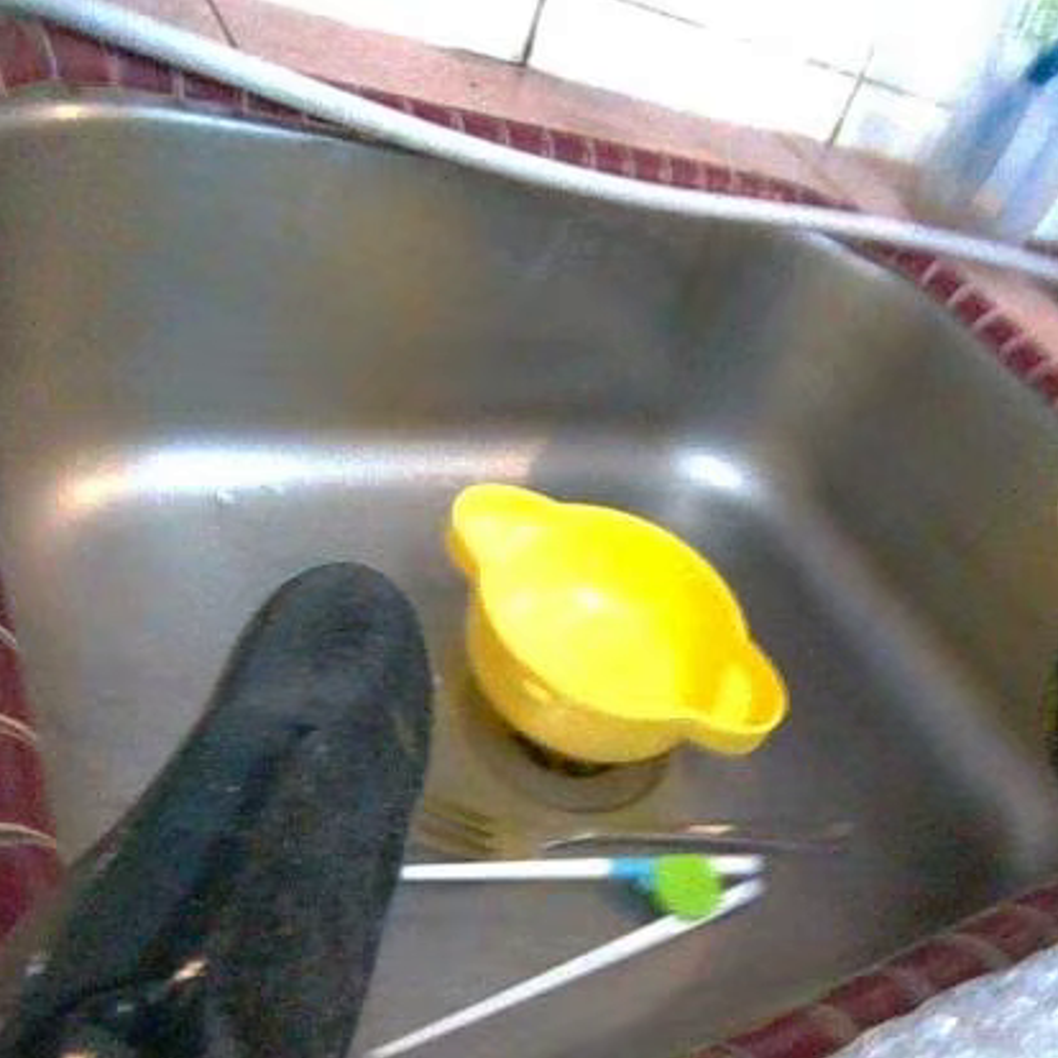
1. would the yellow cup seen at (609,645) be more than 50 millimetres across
yes
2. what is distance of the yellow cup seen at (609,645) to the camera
409 millimetres
